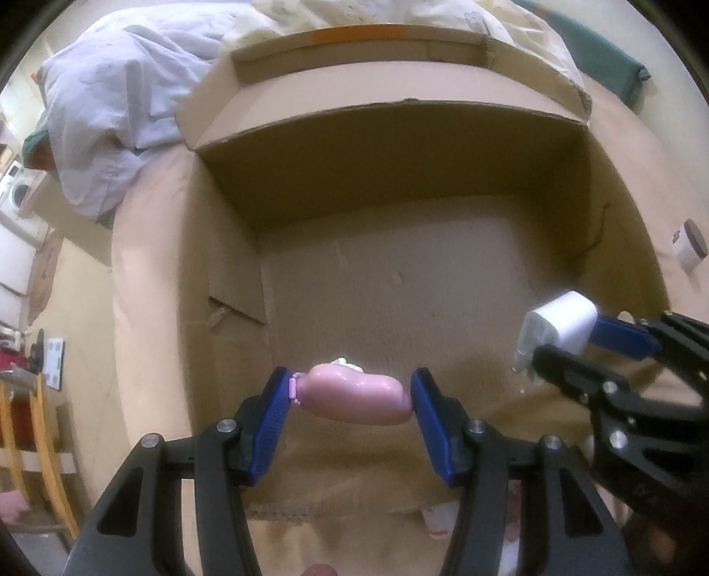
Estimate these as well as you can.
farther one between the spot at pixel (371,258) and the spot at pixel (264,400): spot at pixel (371,258)
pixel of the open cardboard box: (421,133)
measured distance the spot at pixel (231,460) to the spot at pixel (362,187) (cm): 18
